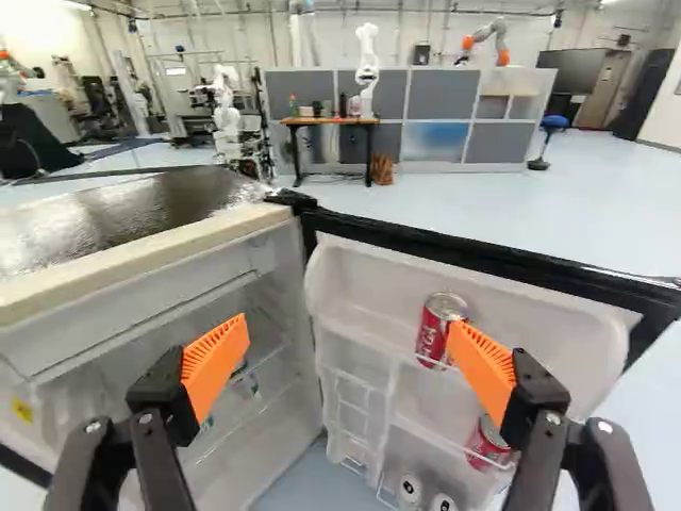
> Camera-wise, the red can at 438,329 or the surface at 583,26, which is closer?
The red can at 438,329
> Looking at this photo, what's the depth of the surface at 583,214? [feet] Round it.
8 feet
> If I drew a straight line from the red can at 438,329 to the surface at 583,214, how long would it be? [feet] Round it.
10 feet
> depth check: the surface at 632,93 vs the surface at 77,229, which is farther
The surface at 632,93
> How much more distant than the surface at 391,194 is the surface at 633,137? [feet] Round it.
9 feet
